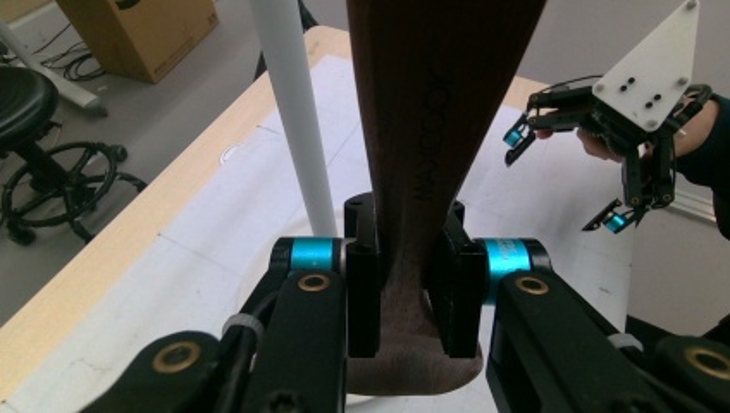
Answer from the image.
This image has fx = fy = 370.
farther one between the spot at (64, 369) and the pole at (296, 121) - the spot at (64, 369)
